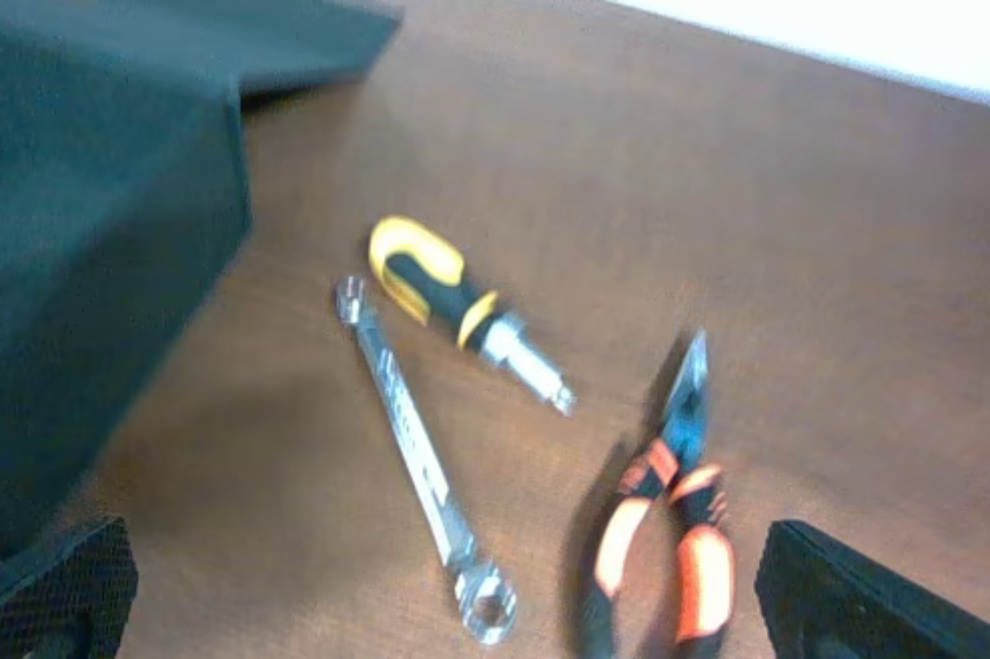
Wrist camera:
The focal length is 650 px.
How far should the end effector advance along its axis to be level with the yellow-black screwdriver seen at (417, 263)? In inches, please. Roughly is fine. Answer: 8in
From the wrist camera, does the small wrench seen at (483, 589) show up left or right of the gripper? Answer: right
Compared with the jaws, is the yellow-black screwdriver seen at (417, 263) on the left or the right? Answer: left
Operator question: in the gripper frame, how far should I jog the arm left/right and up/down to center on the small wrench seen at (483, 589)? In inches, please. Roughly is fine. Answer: right 1in; down 5in
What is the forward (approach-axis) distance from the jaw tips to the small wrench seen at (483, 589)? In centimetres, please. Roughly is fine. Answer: 10cm
